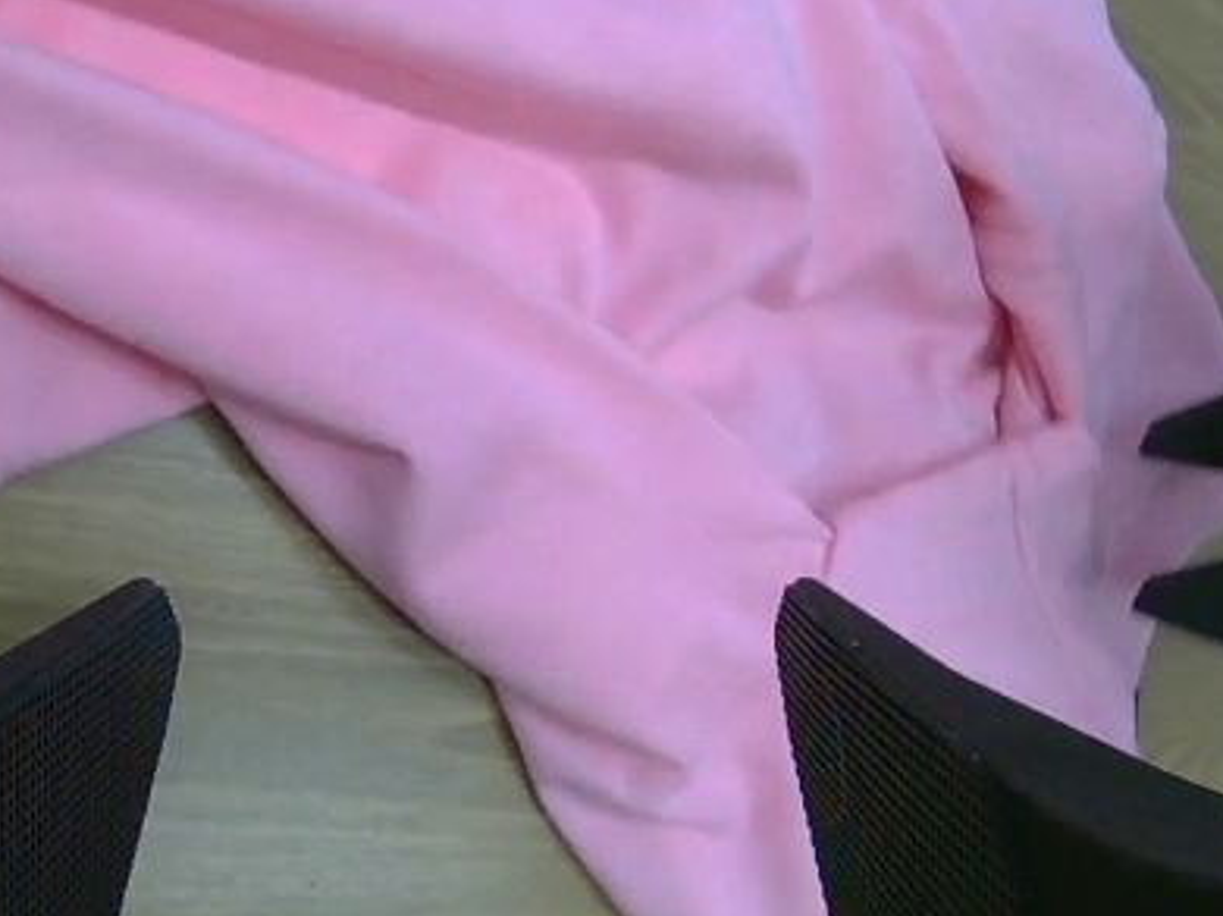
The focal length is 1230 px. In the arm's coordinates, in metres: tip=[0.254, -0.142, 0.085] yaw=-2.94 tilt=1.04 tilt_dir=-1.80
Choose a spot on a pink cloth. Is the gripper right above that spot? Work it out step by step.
Pink cloth: pixel (550, 114)
Going straight down, the gripper lands at: (230, 561)
Offset right in the picture ≈ 0.052 m
Offset up in the picture ≈ 0.080 m
Picture right, in the arm's axes = (cos(yaw), sin(yaw)) = (cos(-2.94), sin(-2.94)) = (-0.980, -0.200)
Picture up, in the arm's axes = (-sin(yaw), cos(yaw)) = (0.200, -0.980)
Move = offset right × picture right + offset up × picture up = 0.052 × (-0.980, -0.200) + 0.080 × (0.200, -0.980) = (-0.035, -0.089) m
New position = tip + move = (0.254, -0.142) + (-0.035, -0.089) = (0.219, -0.231) m
Distance to move = √((-0.035)² + (-0.089)²) = 0.096 m
Lined up (within 0.02 m)? 0.096 ≥ 0.02, so no
